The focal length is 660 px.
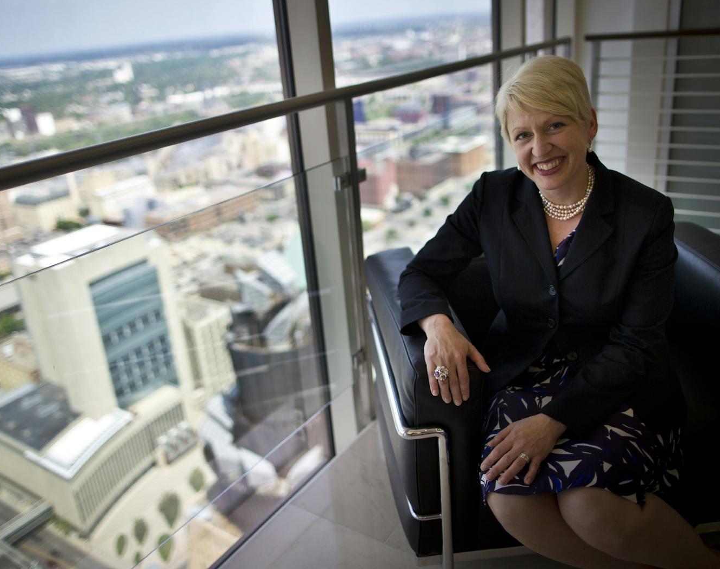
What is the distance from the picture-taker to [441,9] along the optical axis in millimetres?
3859

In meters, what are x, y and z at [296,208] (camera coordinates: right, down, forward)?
(-0.19, -0.23, 2.01)

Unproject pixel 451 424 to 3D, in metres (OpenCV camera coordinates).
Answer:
(0.21, 0.32, 1.51)

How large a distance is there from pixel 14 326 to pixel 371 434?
1.50 metres

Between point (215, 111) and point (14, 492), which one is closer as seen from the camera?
point (14, 492)

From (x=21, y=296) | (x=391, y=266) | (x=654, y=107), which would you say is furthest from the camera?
(x=654, y=107)

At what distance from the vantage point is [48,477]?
1342 millimetres

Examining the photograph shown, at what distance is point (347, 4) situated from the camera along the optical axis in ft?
9.36

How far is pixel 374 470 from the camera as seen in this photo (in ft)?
7.46

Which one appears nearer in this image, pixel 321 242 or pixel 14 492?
pixel 14 492

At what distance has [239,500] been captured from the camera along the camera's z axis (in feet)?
6.79

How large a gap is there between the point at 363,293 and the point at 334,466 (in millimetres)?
617

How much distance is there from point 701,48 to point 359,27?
8.20 feet

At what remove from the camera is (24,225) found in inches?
85.6

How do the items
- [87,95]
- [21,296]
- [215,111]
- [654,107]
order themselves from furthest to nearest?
[654,107], [215,111], [87,95], [21,296]

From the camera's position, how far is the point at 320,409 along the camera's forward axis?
7.36 ft

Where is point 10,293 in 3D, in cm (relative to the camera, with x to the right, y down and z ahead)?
(-64, 2, 121)

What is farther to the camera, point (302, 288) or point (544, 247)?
point (302, 288)

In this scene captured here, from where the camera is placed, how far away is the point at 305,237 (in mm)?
2113

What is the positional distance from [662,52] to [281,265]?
145 inches

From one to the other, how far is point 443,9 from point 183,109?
1.86 metres

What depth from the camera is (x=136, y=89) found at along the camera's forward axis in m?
2.55

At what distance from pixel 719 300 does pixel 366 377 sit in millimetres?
1204
